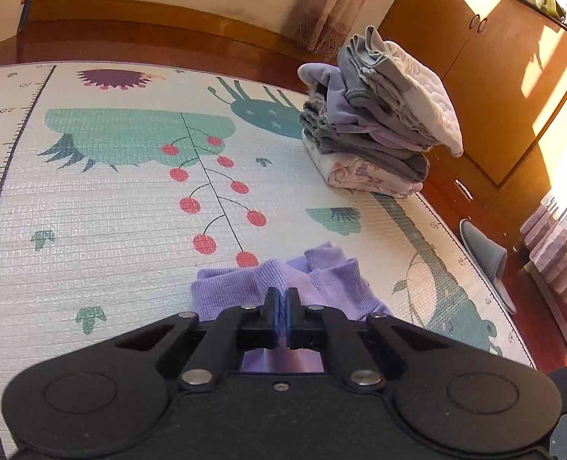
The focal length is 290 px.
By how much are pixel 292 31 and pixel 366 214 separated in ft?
4.03

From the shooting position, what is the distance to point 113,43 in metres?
0.56

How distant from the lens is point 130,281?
0.690ft

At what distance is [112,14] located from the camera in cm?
73.8

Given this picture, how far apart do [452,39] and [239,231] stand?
146.3 centimetres

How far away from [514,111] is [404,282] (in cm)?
110.7

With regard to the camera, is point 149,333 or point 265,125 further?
point 265,125

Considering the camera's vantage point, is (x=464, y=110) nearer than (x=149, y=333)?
No

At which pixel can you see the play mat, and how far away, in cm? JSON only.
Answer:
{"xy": [88, 218], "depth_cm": 22.6}

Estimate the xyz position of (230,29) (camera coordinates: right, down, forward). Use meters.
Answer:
(-0.244, -0.919, 1.057)

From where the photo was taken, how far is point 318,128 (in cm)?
43.2

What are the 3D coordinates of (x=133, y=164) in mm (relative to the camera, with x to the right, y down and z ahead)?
(-179, -78, 300)

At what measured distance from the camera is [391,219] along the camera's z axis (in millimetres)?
482

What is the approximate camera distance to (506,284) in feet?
1.93

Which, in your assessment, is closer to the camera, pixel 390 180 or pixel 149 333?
pixel 149 333

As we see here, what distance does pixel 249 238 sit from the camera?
0.998ft

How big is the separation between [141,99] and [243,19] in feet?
3.25

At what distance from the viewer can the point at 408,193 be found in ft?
1.84
